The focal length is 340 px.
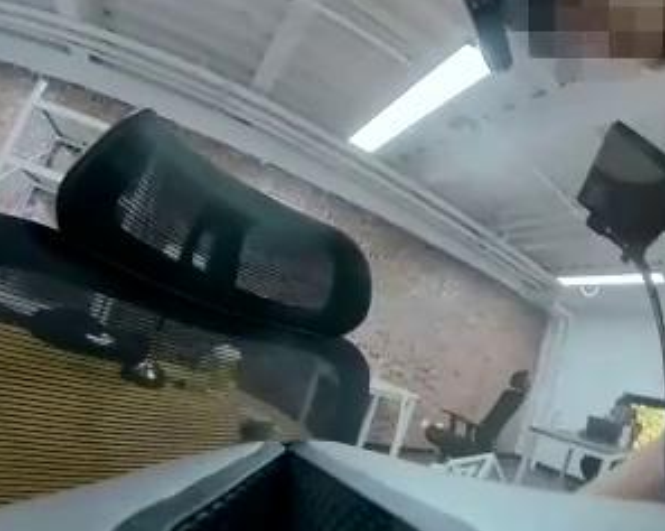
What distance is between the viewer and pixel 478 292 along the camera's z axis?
13.478 ft

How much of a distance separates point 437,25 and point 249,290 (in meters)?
2.248

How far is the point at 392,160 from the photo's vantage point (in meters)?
3.245

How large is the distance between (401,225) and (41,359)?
11.432 ft

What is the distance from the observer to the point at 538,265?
163.08 inches

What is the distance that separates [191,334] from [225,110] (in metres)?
2.887

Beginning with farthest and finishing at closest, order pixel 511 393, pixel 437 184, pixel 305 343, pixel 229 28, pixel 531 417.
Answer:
pixel 531 417, pixel 437 184, pixel 511 393, pixel 229 28, pixel 305 343

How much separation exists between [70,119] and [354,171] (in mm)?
2347

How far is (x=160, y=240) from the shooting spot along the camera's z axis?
0.886ft

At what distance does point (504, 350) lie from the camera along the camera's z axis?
431.5 cm

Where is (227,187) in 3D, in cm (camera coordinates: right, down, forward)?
(-11.2, -8.6, 34.8)

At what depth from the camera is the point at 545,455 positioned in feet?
11.154

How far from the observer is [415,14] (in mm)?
1806

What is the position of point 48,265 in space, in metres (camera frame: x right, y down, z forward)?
(-0.215, -0.001, 0.203)

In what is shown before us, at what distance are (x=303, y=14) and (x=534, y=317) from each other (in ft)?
15.603

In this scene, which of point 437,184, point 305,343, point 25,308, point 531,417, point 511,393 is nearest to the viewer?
point 25,308

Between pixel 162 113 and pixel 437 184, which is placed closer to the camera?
pixel 162 113

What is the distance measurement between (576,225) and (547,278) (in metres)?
1.022

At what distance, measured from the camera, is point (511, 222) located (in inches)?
138.94

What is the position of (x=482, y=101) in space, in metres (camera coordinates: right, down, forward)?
(1.128, -1.189, 2.328)

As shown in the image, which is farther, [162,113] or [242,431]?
[162,113]

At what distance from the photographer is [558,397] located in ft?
12.958
